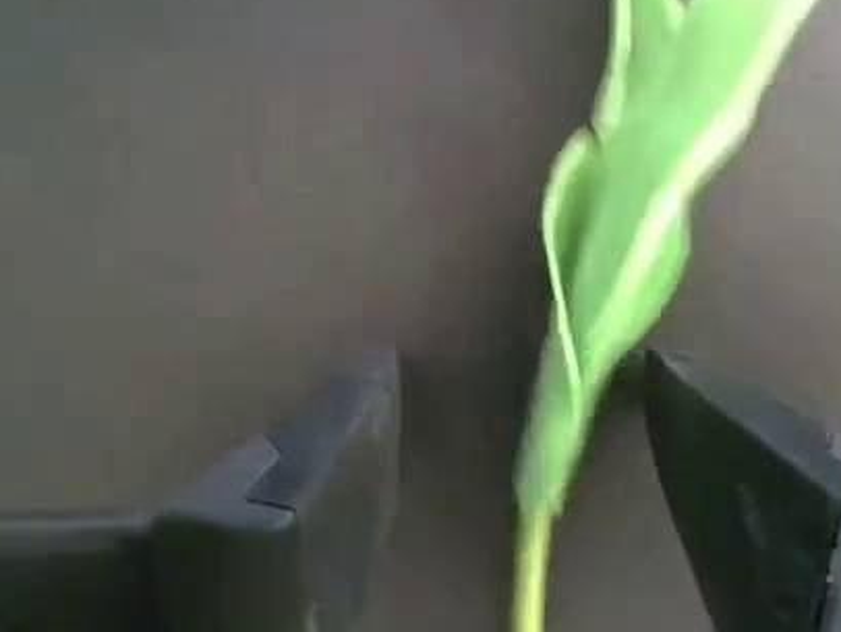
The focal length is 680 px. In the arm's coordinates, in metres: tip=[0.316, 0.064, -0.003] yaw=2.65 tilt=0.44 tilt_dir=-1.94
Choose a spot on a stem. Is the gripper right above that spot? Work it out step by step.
Stem: at (537, 521)
Spot straight below the gripper: (539, 370)
Offset right in the image ≈ 0.000 m
Offset up in the image ≈ -0.027 m
Image right, in the arm's axes = (cos(yaw), sin(yaw)) = (cos(2.65), sin(2.65)) = (-0.882, 0.472)
Image up, in the arm's axes = (-sin(yaw), cos(yaw)) = (-0.472, -0.882)
Move = offset right * image right + offset up * image up = 0.000 * (-0.882, 0.472) + (-0.027) * (-0.472, -0.882) = (0.013, 0.024) m
Goal = tip + move = (0.316, 0.064) + (0.013, 0.024) = (0.329, 0.088) m
Length of the move = sqrt(0.013^2 + 0.024^2) = 0.027 m
Lined up (within 0.02 m)? 0.027 >= 0.02, so no
